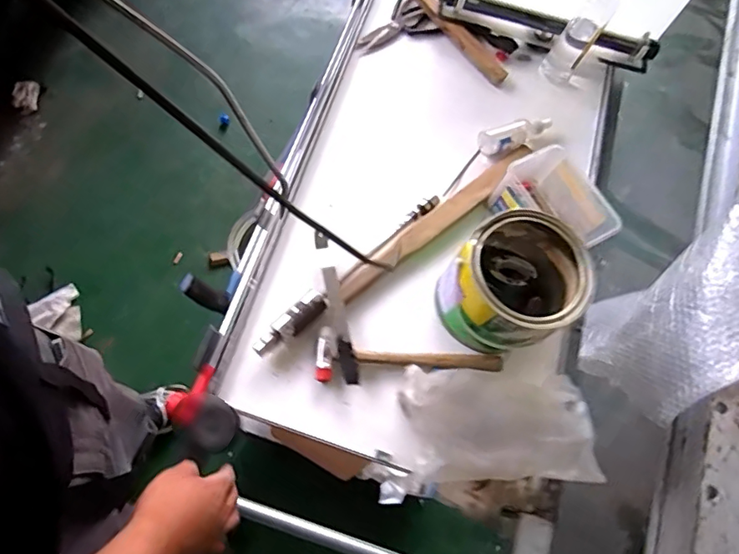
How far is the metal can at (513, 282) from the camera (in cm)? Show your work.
Edges: (436, 284), (594, 283)
Real span parallel to the image plane ≈ 21.5 cm
Span in the image = √((594 - 436)² + (284 - 283)²) = 158 px
Focal length ≈ 530 px
Depth = focal length × real span / span in the image = 530 × 21.5 / 158 = 72.1 cm
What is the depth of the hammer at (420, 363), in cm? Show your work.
Edges: (338, 358), (500, 370)
Real span parallel to the image plane ≈ 22.6 cm
Span in the image = √((500 - 338)² + (370 - 358)²) = 162 px
Depth = focal length × real span / span in the image = 530 × 22.6 / 162 = 73.9 cm
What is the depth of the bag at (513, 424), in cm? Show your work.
Edges: (408, 424), (592, 425)
Real span parallel to the image plane ≈ 23.9 cm
Span in the image = √((592 - 408)² + (425 - 424)²) = 184 px
Depth = focal length × real span / span in the image = 530 × 23.9 / 184 = 68.8 cm
